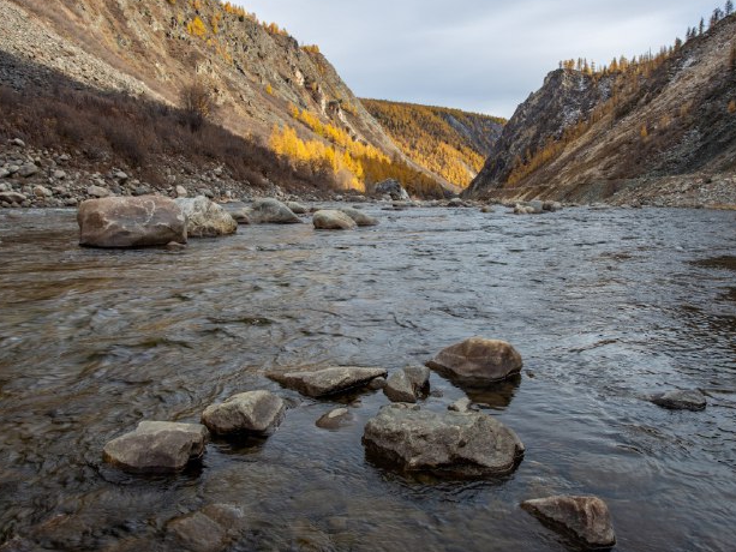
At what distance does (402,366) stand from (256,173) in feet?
128

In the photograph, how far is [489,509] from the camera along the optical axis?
9.18ft

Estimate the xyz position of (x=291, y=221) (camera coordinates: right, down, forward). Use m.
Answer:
(-3.16, -2.30, 21.47)

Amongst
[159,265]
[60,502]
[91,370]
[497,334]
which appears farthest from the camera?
[159,265]

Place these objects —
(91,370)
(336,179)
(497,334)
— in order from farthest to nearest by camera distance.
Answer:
(336,179) > (497,334) > (91,370)

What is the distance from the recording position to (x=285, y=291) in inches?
334

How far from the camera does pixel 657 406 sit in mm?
4046

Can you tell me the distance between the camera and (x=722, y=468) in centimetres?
313

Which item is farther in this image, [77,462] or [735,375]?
[735,375]

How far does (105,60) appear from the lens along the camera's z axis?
2145 inches

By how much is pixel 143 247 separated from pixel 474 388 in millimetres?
10465

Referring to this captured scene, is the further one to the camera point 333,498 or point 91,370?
point 91,370

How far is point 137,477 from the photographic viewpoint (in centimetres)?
313

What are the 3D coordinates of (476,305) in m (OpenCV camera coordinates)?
(1.66, 0.45, 7.66)

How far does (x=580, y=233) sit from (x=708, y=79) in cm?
6908

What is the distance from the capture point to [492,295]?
27.3 feet

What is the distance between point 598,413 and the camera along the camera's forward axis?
3.96m

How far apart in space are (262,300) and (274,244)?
680 centimetres

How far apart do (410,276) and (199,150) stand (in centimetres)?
3128

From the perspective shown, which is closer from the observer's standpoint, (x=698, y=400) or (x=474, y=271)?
(x=698, y=400)

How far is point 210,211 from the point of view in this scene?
1583 cm

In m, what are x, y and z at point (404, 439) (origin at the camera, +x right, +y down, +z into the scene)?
(0.24, 1.07, 3.33)

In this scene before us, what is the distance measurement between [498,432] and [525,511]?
0.67 m
